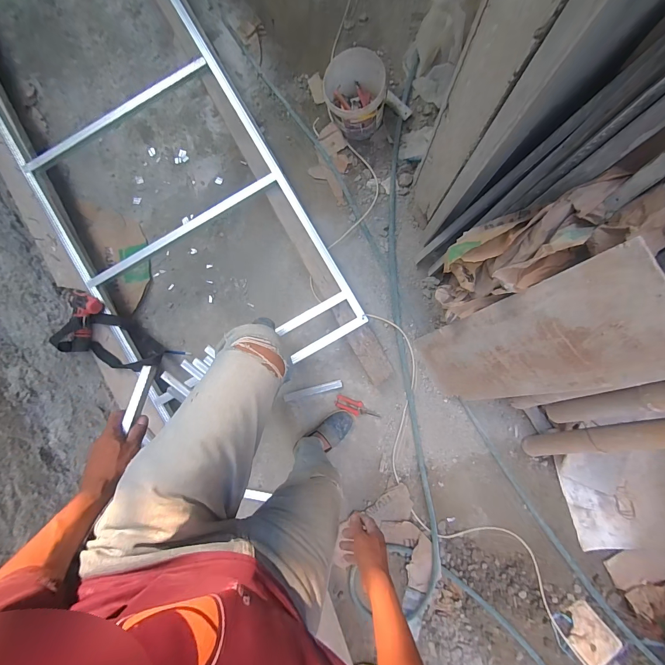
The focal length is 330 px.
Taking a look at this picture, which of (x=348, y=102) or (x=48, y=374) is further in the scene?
(x=348, y=102)

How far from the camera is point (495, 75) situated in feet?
1.744

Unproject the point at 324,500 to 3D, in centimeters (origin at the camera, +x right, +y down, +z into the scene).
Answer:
(-1.7, 35.7, 69.6)

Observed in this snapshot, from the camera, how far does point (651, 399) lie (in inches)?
26.32

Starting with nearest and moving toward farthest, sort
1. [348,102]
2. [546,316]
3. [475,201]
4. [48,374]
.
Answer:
1. [546,316]
2. [475,201]
3. [48,374]
4. [348,102]

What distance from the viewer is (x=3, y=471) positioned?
0.821 meters

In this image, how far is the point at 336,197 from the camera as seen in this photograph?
126.6cm

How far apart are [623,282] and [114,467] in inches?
34.19

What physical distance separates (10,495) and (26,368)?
38.4 cm

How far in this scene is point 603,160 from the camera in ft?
2.028

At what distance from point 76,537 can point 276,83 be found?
1.676 metres

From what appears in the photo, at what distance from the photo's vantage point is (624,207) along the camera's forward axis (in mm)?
596

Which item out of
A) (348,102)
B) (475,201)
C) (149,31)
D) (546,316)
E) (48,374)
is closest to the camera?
(546,316)

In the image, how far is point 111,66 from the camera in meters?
1.567

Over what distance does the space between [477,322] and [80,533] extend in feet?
2.920

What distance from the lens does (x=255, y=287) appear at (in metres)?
1.341

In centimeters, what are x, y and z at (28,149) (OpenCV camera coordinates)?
(-118.7, -71.6, 127.9)

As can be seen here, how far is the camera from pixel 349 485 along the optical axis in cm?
126.0

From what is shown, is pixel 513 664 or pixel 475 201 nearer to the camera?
pixel 475 201

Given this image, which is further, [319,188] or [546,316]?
[319,188]

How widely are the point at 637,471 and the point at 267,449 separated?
4.172 ft

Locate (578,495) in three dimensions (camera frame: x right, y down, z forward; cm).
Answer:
(83.9, 55.5, 111.5)

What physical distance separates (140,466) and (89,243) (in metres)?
1.358
